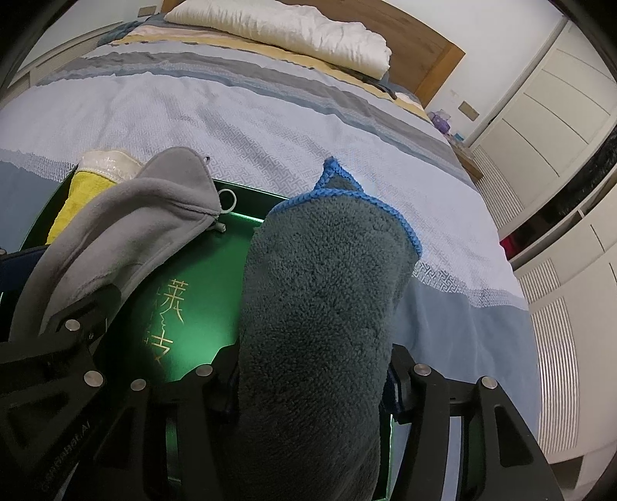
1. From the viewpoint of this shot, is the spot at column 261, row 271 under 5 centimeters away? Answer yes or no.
No.
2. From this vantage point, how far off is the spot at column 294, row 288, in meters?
About 0.077 meters.
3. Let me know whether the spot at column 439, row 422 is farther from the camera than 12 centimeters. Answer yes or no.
No.
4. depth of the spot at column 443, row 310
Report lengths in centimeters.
About 23.4 centimeters.
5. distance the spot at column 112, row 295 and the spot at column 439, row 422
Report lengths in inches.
About 5.6 inches.
